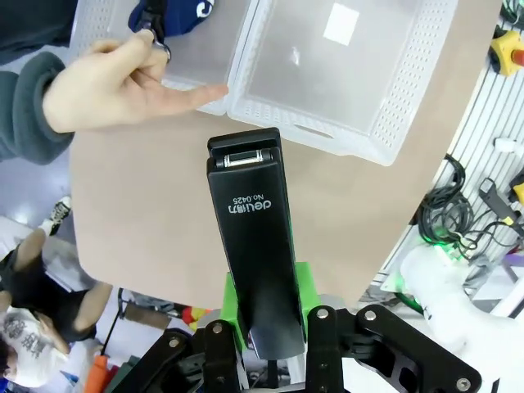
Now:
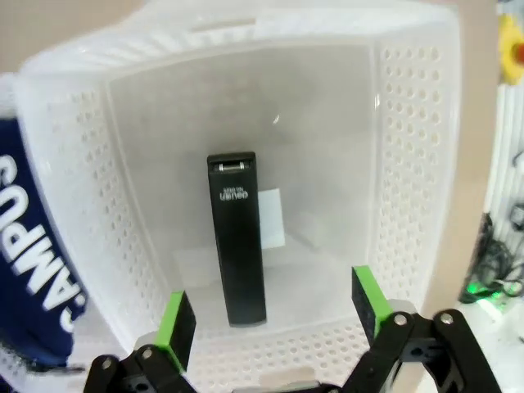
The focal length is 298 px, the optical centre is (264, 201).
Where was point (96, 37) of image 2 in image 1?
out of view
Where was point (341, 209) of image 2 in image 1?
[385, 44]
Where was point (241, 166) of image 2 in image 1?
moved
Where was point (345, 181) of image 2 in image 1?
[393, 30]
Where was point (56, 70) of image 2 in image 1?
out of view
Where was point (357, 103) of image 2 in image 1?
out of view
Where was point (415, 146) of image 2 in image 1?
[435, 18]
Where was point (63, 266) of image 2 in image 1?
out of view
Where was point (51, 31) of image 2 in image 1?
out of view
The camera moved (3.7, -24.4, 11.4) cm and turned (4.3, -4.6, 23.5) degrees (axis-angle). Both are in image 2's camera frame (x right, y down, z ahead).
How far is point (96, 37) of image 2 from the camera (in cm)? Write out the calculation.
Match in image 1: out of view, so can't triangulate
Estimated depth ≈ 9.5 cm
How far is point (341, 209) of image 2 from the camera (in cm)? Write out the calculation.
Match in image 1: (385, 44)
Lens distortion: too large to triangulate
Estimated depth ≈ 23.0 cm
